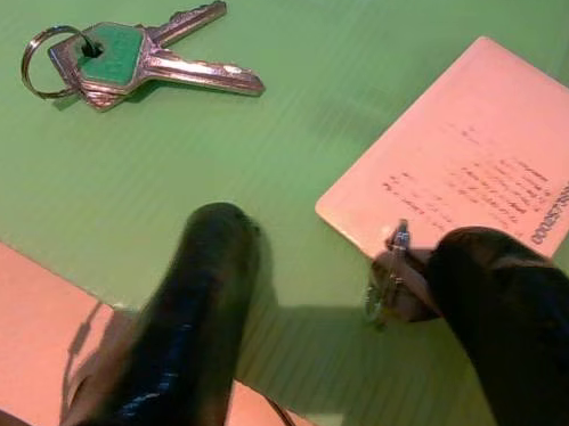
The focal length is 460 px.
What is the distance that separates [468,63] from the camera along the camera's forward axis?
0.137 meters

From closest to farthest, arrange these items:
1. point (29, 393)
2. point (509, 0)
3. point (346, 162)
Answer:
1. point (346, 162)
2. point (509, 0)
3. point (29, 393)

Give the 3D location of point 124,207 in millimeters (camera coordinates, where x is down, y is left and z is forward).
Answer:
(-1, 41, 122)

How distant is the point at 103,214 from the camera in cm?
12.1

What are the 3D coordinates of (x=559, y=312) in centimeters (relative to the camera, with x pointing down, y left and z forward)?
(1.5, -4.1, 6.6)

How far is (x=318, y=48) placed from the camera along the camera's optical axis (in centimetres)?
14.3

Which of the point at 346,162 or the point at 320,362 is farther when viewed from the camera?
the point at 346,162

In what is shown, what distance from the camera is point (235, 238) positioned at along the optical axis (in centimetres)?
9.9

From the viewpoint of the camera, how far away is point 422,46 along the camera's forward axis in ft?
0.471

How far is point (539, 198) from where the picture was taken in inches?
4.63

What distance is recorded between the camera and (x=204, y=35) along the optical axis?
0.476 feet

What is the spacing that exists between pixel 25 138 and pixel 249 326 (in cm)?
8.0

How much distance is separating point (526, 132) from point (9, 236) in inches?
5.45

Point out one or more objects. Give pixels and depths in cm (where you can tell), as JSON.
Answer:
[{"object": "small metal ring", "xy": [389, 275]}, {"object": "green-headed keys", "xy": [121, 50], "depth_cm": 13.3}, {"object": "white card", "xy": [474, 162], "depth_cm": 12.2}]

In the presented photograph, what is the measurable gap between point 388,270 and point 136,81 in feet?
0.278

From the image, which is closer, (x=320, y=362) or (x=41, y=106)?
(x=320, y=362)

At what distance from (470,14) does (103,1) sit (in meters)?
0.119

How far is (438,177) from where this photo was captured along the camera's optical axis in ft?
0.393
